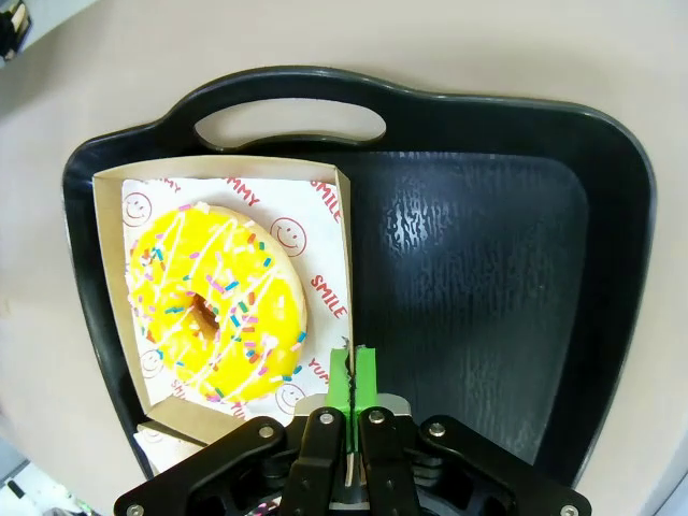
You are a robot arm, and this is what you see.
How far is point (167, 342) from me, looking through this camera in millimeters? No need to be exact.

171mm

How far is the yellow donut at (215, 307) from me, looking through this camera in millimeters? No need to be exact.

155mm

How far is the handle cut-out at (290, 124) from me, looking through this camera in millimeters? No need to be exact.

157mm

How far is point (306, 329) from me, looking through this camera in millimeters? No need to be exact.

162mm

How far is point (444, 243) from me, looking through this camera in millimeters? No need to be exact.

156mm

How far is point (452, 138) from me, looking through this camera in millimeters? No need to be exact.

137mm

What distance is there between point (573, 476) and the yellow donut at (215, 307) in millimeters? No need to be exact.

182mm

